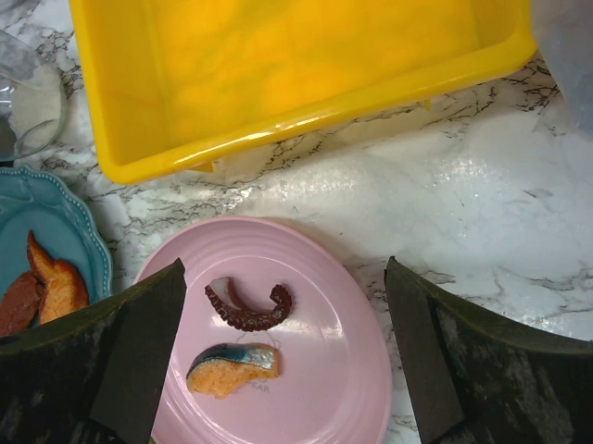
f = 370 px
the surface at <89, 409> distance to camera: 82mm
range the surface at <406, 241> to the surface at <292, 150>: 97mm
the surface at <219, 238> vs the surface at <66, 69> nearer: The surface at <219, 238>
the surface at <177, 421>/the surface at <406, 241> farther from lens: The surface at <177, 421>
